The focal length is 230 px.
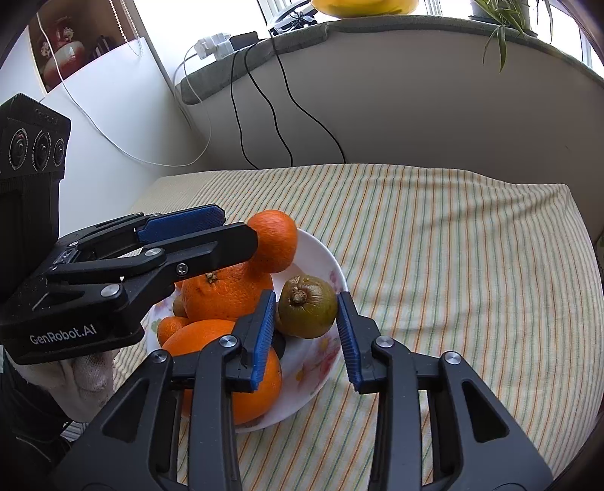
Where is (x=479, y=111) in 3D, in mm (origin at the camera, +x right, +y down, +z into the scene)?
(293, -210, 258)

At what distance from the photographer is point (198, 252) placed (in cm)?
9.0

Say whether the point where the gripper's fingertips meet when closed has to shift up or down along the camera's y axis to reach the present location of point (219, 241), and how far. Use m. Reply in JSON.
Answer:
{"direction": "up", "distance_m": 0.035}

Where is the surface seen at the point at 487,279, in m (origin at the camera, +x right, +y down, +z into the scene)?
(0.150, 0.033, 0.144)

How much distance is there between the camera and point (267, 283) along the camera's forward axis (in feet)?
0.511

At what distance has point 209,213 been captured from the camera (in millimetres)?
147

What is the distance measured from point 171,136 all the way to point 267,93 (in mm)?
325

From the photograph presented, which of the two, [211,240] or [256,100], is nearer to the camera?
[211,240]

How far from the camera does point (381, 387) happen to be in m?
0.060

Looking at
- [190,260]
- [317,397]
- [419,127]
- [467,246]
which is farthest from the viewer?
[419,127]

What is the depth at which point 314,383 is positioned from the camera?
0.374 ft

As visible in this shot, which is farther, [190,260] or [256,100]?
[256,100]

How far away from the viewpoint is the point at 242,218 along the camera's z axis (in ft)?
0.934

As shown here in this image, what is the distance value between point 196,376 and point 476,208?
252 mm

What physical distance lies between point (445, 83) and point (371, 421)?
0.432 metres

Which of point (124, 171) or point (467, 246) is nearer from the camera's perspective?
point (467, 246)

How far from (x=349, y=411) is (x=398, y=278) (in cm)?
10.9

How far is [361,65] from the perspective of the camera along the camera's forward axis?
29.6 centimetres

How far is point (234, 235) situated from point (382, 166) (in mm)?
225

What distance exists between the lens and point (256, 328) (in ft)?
0.283

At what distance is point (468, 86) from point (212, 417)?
17.61 inches

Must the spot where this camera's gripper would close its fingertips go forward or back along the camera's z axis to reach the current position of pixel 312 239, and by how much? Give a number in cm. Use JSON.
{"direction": "forward", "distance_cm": 5.5}

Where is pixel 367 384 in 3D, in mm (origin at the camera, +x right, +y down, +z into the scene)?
(20, 46, 61)

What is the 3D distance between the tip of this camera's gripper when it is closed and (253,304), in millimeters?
38

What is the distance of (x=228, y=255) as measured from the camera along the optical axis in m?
0.104

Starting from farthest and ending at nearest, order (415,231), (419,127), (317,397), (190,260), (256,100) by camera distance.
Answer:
(256,100) > (419,127) > (415,231) > (317,397) > (190,260)

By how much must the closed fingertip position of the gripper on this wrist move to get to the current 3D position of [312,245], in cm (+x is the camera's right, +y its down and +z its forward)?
(0.6, -3.2, 5.4)
